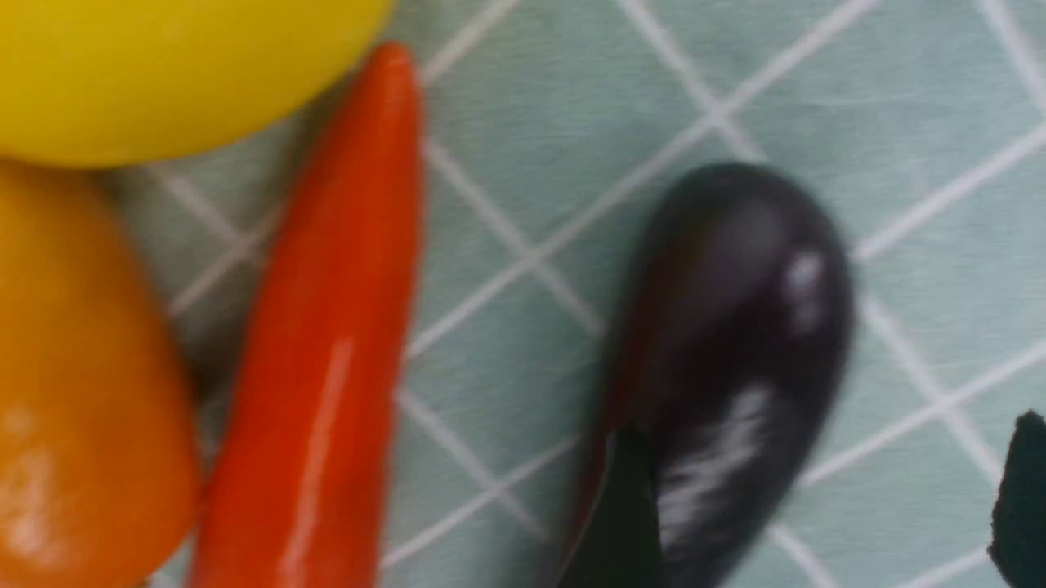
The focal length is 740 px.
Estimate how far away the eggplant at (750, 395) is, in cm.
13.3
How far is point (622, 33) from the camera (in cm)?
14.0
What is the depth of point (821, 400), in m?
0.13
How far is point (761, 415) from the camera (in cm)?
12.9
